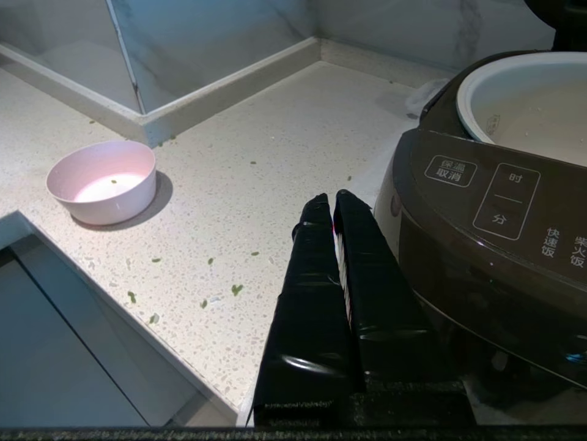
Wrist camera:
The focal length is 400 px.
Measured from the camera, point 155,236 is eighteen inches away.
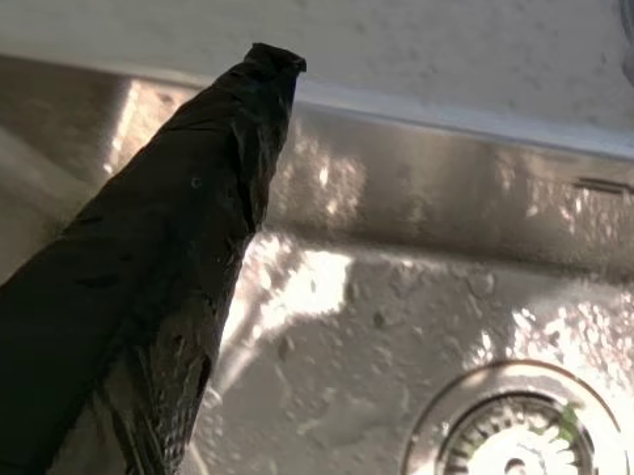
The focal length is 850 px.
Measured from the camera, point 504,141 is ten inches away.
